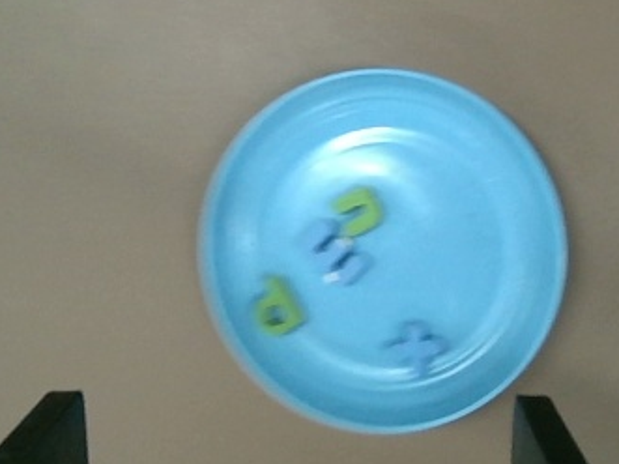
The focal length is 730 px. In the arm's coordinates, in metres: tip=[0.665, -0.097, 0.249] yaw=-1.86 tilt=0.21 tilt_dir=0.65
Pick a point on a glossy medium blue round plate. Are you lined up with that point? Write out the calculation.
Glossy medium blue round plate: at (382, 246)
Going straight down, the gripper lands at: (404, 285)
Error right in the image ~ -0.013 m
Error up in the image ~ 0.022 m
Image right, in the arm's axes = (cos(yaw), sin(yaw)) = (cos(-1.86), sin(-1.86)) = (-0.285, -0.958)
Image up, in the arm's axes = (-sin(yaw), cos(yaw)) = (0.958, -0.285)
Move = error right * image right + error up * image up = -0.013 * (-0.285, -0.958) + 0.022 * (0.958, -0.285) = (0.025, 0.006) m
Goal = tip + move = (0.665, -0.097) + (0.025, 0.006) = (0.690, -0.091) m
Length of the move = sqrt(0.025**2 + 0.006**2) = 0.026 m
Lined up (within 0.02 m)? 0.026 >= 0.02, so no
